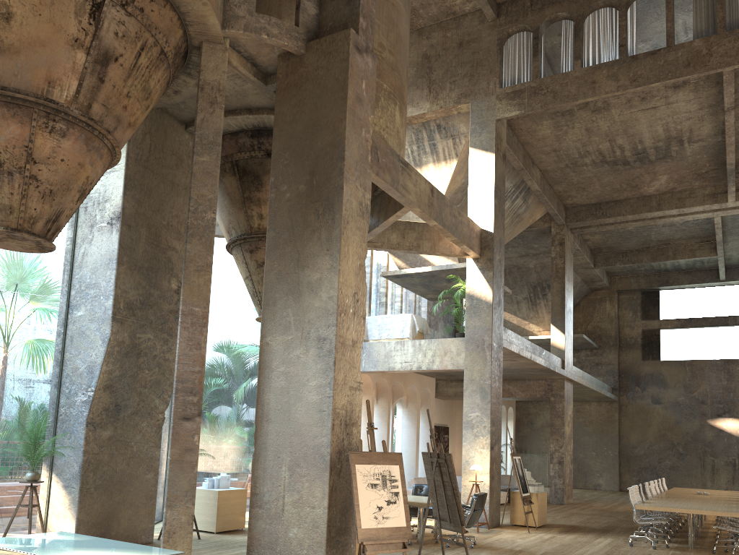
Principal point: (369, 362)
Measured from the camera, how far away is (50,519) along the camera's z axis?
8757mm

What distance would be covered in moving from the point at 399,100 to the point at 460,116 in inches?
185

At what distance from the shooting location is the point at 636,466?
27066mm

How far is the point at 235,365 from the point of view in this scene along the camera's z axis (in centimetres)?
5369

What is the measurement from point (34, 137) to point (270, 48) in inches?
121

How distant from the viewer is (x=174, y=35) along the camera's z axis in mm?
7276

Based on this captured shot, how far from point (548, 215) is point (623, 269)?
8.13 m

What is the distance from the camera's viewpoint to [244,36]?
7.52 meters

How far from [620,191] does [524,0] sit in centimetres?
704

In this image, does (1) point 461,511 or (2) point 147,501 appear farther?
(2) point 147,501

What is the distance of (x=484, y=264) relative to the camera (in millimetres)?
13640

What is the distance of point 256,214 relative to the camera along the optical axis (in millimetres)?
10207

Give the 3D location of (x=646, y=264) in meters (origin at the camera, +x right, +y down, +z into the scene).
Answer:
(11.43, -4.05, 26.13)

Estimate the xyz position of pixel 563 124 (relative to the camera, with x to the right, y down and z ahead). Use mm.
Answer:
(4636, -5703, 15173)

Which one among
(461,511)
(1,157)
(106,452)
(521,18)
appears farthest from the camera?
(521,18)

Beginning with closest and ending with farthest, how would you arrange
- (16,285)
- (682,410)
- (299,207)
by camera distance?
1. (299,207)
2. (682,410)
3. (16,285)

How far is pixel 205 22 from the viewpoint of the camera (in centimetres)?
730

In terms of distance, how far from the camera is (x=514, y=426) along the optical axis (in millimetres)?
28535

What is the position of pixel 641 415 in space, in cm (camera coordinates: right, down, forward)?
(1169, 225, 2721)

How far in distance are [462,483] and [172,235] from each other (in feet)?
24.8

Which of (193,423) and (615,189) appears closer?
(193,423)

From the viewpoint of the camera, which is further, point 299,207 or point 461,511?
point 461,511

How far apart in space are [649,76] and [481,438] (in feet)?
25.8
